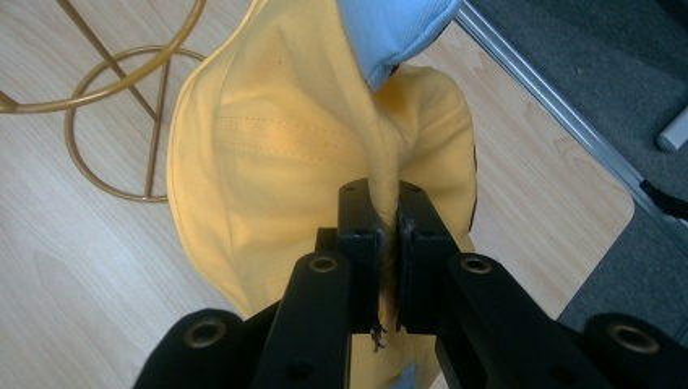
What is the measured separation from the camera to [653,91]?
3.981 feet

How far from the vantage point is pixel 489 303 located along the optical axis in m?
0.060

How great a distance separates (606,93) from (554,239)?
1.124m

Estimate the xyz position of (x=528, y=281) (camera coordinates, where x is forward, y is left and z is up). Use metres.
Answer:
(0.354, -0.186, -0.088)

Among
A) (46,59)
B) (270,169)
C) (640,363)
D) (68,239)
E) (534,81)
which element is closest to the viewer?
(640,363)

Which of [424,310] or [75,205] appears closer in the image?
[424,310]

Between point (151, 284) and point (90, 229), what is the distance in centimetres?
7.3

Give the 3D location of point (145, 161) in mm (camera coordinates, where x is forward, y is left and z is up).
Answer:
(326, 184, 30)

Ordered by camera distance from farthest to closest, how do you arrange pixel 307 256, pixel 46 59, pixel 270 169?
1. pixel 46 59
2. pixel 270 169
3. pixel 307 256

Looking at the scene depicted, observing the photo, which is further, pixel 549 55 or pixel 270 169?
pixel 549 55

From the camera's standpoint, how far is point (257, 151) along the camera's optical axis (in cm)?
14.1

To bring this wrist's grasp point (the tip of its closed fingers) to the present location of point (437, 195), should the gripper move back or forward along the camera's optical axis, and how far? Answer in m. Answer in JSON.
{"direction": "forward", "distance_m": 0.035}

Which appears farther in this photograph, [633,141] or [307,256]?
[633,141]

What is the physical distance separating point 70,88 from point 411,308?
39.1 centimetres

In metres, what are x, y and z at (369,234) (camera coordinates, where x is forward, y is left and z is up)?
(0.079, -0.006, -0.009)

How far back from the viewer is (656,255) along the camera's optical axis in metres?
1.097

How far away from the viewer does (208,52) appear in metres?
0.358

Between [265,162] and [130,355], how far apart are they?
255mm

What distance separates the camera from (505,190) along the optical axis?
1.222ft

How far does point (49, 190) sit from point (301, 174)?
0.299 metres

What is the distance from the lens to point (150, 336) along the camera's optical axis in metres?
0.294

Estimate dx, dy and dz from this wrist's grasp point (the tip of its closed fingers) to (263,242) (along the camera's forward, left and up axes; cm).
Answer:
(3.5, 4.2, -1.4)

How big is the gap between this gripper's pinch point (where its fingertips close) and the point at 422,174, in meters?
0.043

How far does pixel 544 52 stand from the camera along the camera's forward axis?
118.7 centimetres

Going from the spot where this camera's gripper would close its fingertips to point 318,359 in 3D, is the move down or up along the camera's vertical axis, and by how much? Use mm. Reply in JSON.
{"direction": "down", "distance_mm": 17}

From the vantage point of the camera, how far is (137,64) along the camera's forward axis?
1.131ft

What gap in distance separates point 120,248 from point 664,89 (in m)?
1.652
